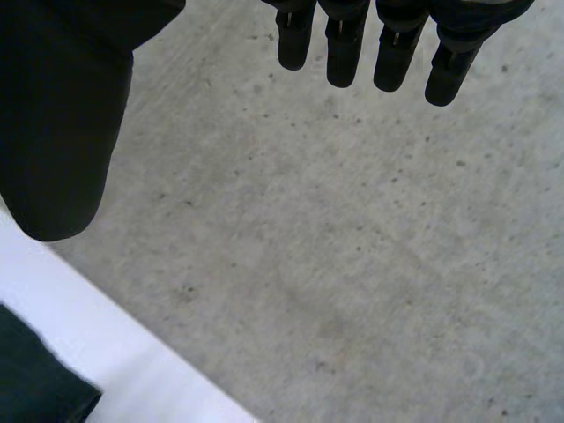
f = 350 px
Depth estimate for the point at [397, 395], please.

462 millimeters

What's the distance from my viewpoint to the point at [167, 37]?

496 millimeters

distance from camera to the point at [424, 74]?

492 millimeters

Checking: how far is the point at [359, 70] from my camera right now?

492 millimeters

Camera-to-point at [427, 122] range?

486 millimeters

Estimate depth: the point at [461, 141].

484 millimeters

